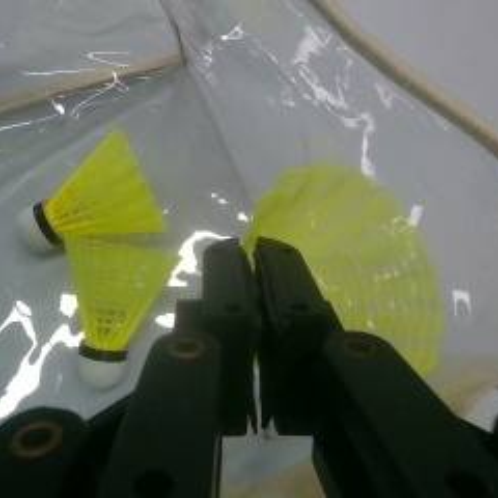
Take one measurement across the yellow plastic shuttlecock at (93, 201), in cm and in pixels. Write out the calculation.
Real span ≈ 7.8 cm
Endpoints: (22, 236), (143, 178)
Apparent span = sqrt((143 - 22)^2 + (236 - 178)^2) = 134 px
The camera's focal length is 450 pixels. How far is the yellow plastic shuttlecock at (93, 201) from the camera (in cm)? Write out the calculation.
Distance = focal length * real span / apparent span = 450 * 7.8 / 134 = 26.2 cm
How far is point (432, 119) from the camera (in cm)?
35.4
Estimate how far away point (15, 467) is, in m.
0.05
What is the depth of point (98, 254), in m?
0.25
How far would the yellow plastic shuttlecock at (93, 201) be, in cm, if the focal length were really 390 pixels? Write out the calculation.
Distance = focal length * real span / apparent span = 390 * 7.8 / 134 = 22.7 cm
